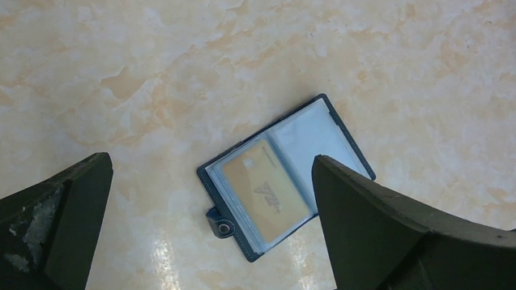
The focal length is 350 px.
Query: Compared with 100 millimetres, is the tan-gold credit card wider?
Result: no
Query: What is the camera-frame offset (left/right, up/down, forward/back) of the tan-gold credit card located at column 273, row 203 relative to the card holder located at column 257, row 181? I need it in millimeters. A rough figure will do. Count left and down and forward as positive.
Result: -16, 21, -1
